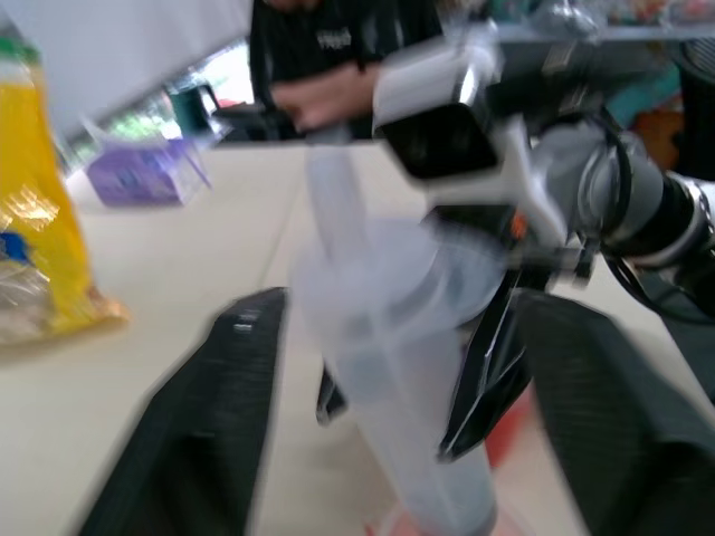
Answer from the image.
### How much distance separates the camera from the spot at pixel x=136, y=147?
56.8 cm.

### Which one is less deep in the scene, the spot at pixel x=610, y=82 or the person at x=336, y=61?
The spot at pixel x=610, y=82.

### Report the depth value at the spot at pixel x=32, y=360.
38.6 cm.

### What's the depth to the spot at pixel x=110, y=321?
42.0 cm.

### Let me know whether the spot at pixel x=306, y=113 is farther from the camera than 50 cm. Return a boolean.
True

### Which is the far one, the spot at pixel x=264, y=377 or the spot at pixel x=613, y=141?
The spot at pixel x=613, y=141.

